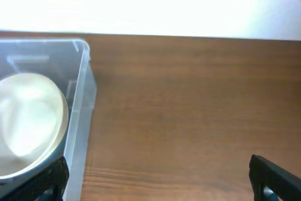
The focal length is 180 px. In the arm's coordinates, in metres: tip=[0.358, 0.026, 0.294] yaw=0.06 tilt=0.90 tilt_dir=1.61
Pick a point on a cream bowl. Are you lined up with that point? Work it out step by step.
Cream bowl: pixel (19, 120)
Spot straight below the gripper: (150, 186)
Offset right in the picture ≈ -0.294 m
Offset up in the picture ≈ 0.126 m
Picture right, in the arm's axes = (cos(yaw), sin(yaw)) = (cos(0.06), sin(0.06)) = (0.998, 0.060)
Picture up, in the arm's axes = (-sin(yaw), cos(yaw)) = (-0.060, 0.998)
Move = offset right * picture right + offset up * picture up = -0.294 * (0.998, 0.060) + 0.126 * (-0.060, 0.998) = (-0.301, 0.108) m
Goal = tip + move = (0.358, 0.026) + (-0.301, 0.108) = (0.057, 0.134) m
Distance to move = sqrt((-0.301)^2 + 0.108^2) = 0.320 m
Lined up (within 0.02 m)? 0.320 >= 0.02, so no
